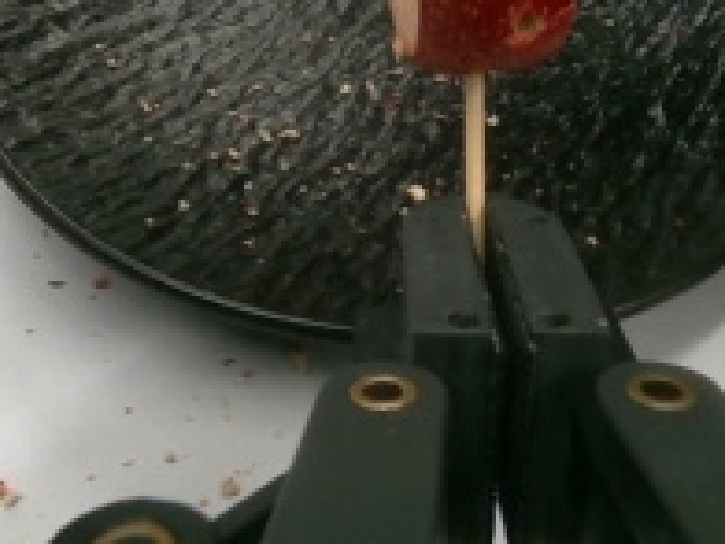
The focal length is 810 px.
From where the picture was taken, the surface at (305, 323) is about 0.142 m away.
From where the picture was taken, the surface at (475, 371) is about 0.079 m away.
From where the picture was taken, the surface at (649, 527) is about 0.061 m away.
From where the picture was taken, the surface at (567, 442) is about 0.078 m away.
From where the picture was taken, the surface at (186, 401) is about 0.157 m away.
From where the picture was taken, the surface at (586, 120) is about 0.201 m away.
